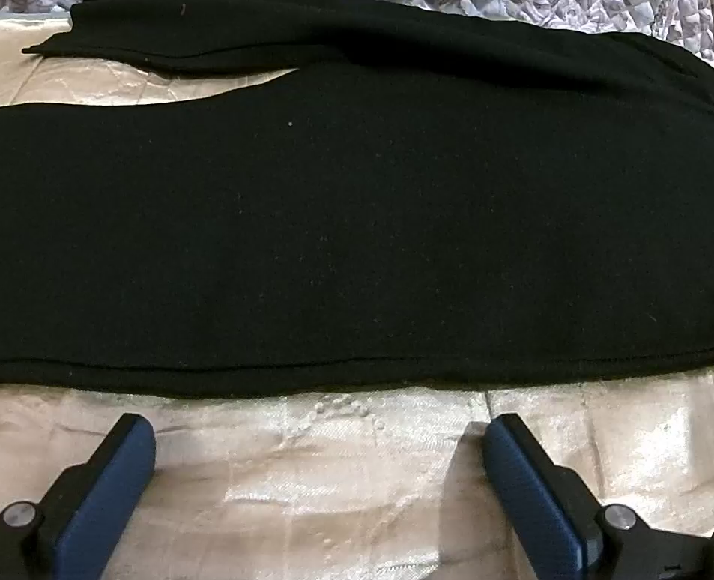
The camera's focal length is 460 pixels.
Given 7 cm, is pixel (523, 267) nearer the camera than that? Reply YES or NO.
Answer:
NO.
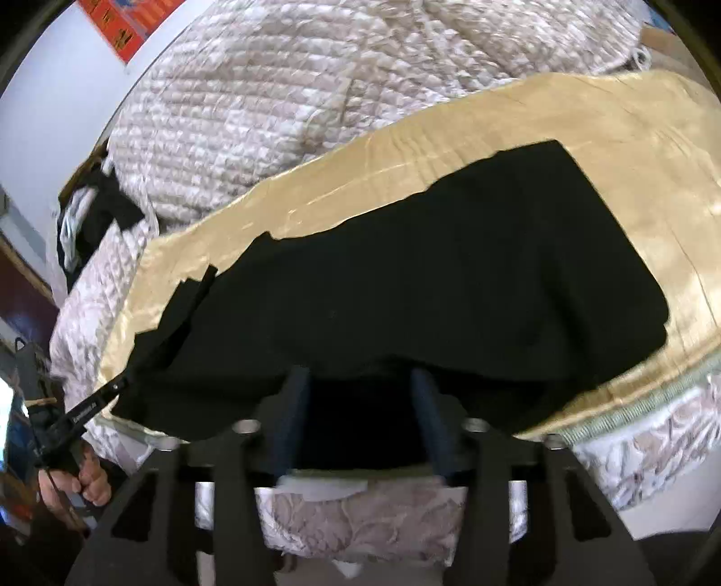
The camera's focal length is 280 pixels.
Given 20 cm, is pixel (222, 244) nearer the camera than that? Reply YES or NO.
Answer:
NO.
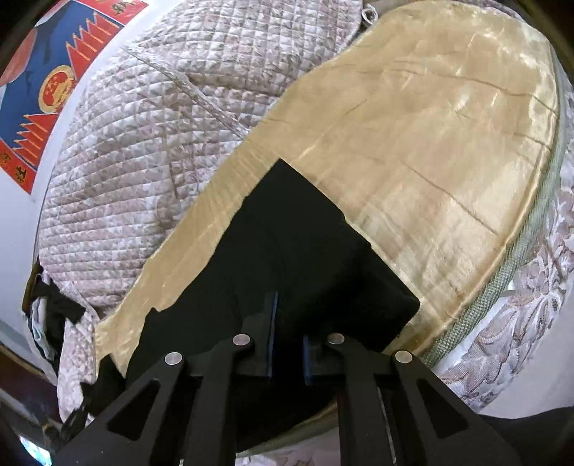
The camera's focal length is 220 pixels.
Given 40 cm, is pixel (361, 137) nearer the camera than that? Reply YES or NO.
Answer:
YES.
